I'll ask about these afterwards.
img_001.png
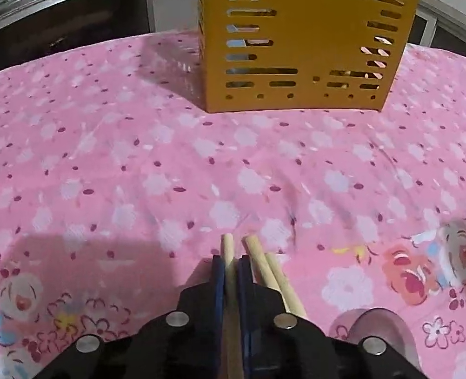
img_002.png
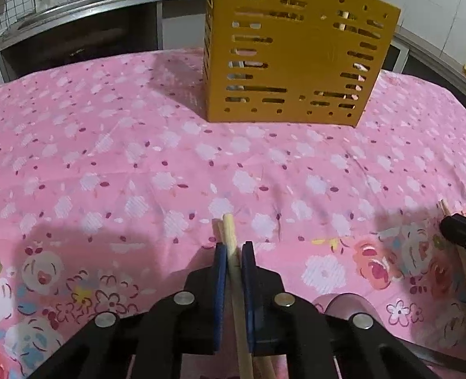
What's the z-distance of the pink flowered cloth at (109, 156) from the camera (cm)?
16.9 cm
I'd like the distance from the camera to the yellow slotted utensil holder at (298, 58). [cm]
17.0 cm
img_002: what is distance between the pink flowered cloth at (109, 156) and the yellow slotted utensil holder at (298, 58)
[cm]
15.9 cm
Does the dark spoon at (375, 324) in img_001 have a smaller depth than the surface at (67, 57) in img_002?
yes
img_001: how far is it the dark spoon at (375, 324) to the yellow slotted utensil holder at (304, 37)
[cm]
16.7 cm
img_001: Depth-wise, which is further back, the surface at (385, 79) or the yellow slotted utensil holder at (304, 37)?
the surface at (385, 79)
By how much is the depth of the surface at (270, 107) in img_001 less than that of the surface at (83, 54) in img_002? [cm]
49.7 cm
